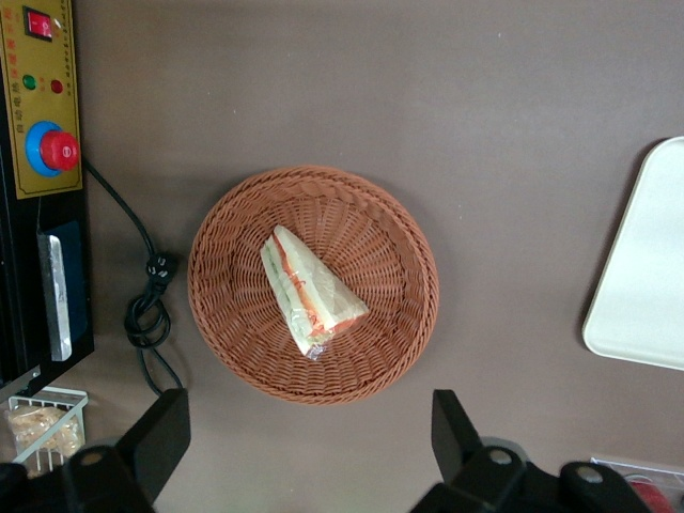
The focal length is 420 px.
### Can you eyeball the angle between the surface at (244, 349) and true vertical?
32°.

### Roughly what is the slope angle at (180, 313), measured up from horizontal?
0°.

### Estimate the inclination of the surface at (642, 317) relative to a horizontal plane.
1°.

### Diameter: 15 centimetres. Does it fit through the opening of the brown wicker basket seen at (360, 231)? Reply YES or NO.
YES.

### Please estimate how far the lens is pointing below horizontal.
73°.

